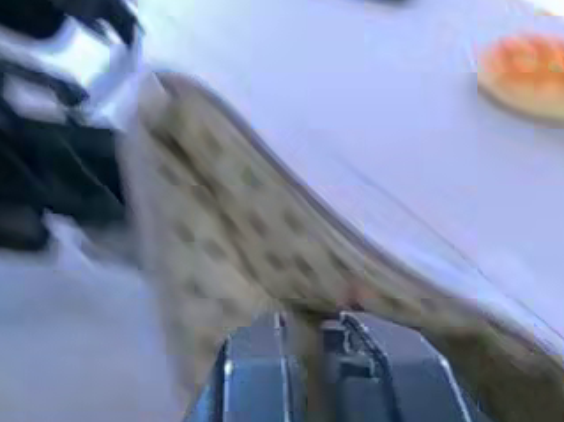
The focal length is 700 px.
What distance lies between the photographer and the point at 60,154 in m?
0.207

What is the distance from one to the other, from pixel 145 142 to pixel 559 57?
0.425m

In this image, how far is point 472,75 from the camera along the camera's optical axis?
574mm

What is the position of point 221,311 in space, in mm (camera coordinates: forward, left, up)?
(166, 15, -24)

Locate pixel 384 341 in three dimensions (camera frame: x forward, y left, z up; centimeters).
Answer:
(8.2, -1.2, -1.5)

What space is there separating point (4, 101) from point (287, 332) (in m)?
0.167

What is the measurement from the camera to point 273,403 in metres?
0.069

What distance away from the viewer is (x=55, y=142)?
0.208m

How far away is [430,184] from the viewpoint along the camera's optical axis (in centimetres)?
42.5

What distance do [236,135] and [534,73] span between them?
401 millimetres

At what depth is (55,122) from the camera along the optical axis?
0.211 metres

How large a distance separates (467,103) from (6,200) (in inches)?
15.51

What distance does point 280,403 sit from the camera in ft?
0.226

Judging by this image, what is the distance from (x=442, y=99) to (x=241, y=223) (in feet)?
1.282

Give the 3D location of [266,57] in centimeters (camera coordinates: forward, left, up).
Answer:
(53.1, 1.3, 11.4)

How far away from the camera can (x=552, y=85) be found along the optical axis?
19.87 inches

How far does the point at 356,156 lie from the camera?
1.437ft
